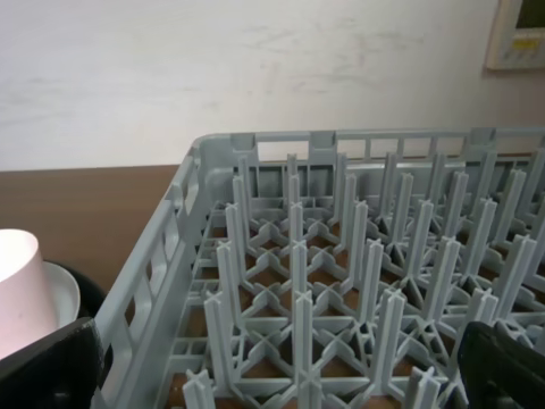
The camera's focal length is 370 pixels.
<question>Which is closer to the camera if you compare the surface at (90, 77) and the surface at (491, 206)?</question>
<answer>the surface at (491, 206)</answer>
<question>Which is closer to the camera if you compare the surface at (368, 149) and the surface at (397, 364)?</question>
<answer>the surface at (397, 364)</answer>
<question>Which is closer to the camera if you compare the surface at (241, 391) and the surface at (114, 231)?</question>
<answer>the surface at (241, 391)</answer>
<question>From where this photo was taken, how far away is the surface at (531, 50)?</question>
<answer>54.6 cm</answer>
<question>Find the distance between the surface at (368, 149) and the surface at (241, 391).</question>
<answer>30.8 cm</answer>
